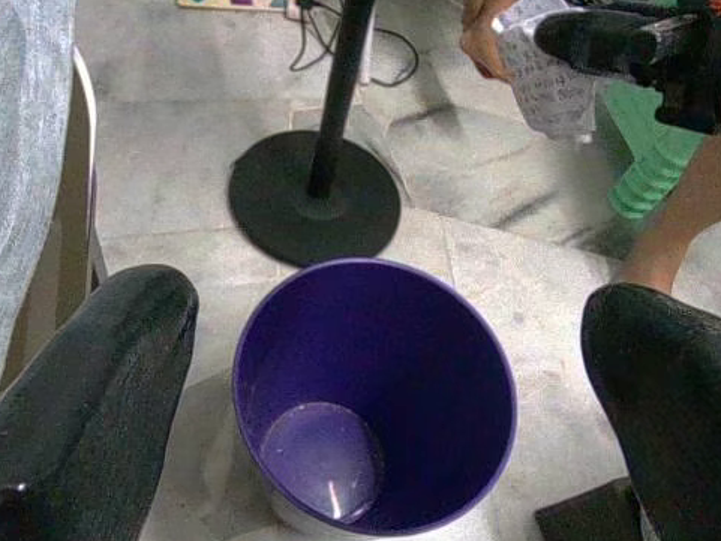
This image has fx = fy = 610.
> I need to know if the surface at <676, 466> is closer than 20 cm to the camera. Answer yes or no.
yes
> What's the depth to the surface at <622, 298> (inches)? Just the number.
3.7
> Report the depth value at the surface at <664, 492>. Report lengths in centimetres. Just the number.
8.0
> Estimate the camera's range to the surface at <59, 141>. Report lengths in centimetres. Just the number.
19.1
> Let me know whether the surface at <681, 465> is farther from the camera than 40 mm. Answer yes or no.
yes
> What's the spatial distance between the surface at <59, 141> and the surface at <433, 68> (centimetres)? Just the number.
114.1
